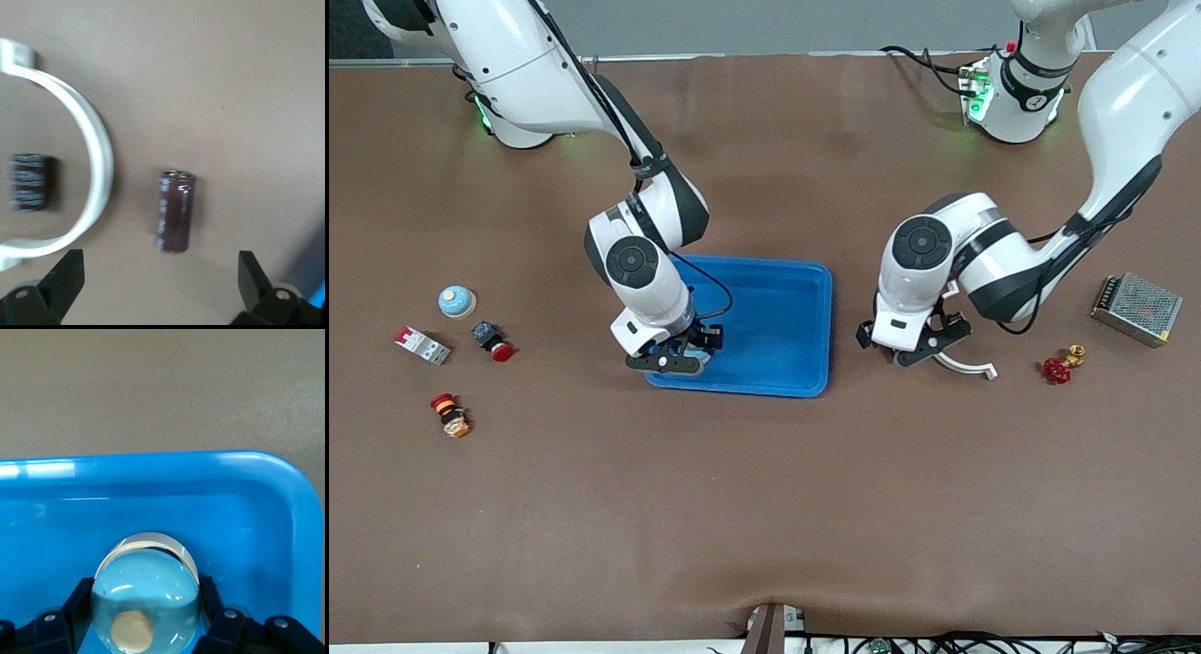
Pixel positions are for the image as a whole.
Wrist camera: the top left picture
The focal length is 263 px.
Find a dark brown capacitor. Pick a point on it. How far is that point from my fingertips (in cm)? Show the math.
Where the fingertips would meet: pixel (160, 264), depth ≈ 16.4 cm
Dark brown capacitor: pixel (177, 210), depth ≈ 20.2 cm
Ahead = object depth − fingertip depth = 20.2 − 16.4 = 3.8 cm
Right of the fingertips ≈ 1.0 cm
Down from the fingertips ≈ -2.7 cm
Distance = √(ahead² + right² + down²) = √(3.8² + 1.0² + (-2.7)²) = 4.8 cm
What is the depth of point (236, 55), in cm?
20.6
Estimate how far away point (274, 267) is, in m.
0.23
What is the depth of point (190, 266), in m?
0.24
